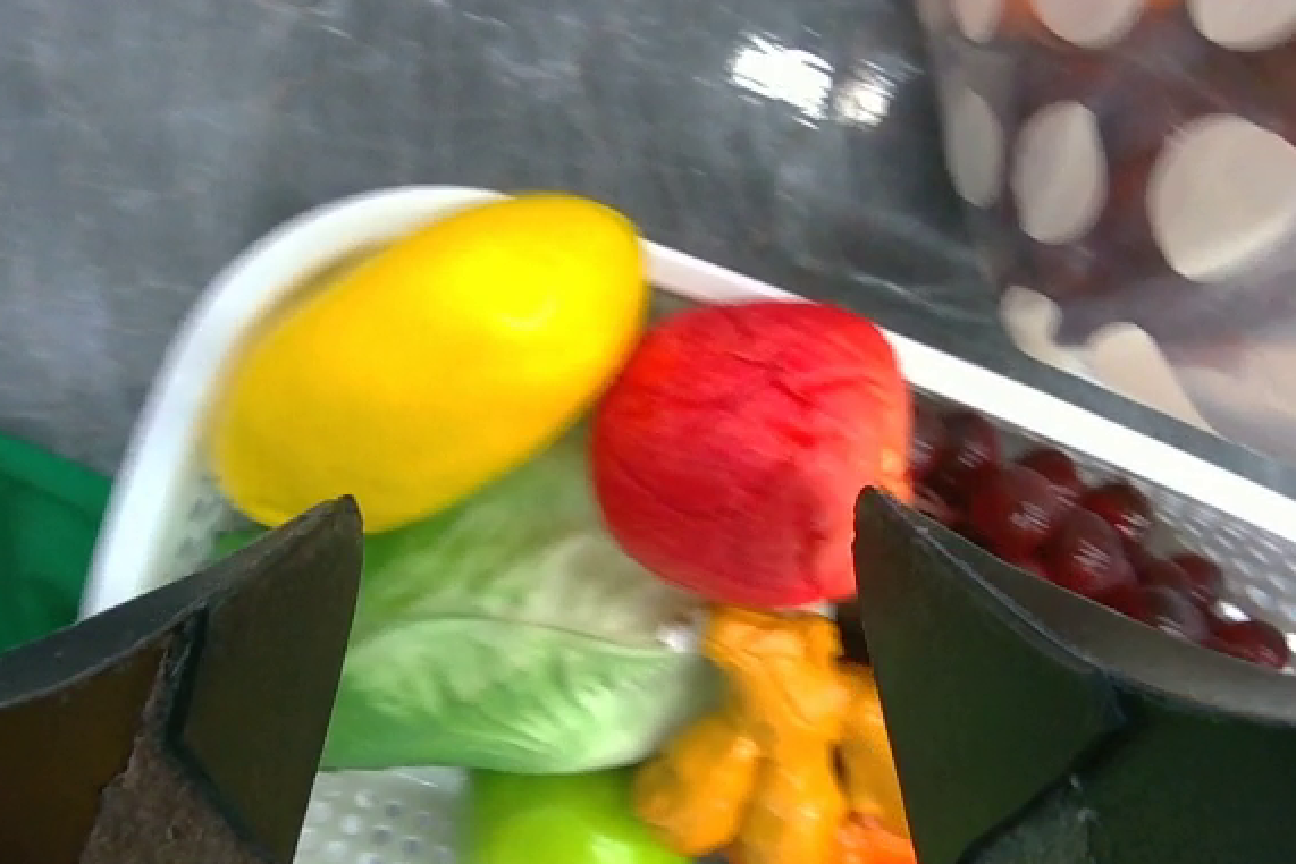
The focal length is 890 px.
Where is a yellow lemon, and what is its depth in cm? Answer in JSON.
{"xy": [436, 359], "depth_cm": 16.6}
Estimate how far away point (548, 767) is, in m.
0.238
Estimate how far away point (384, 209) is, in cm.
19.9
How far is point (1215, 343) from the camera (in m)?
0.152
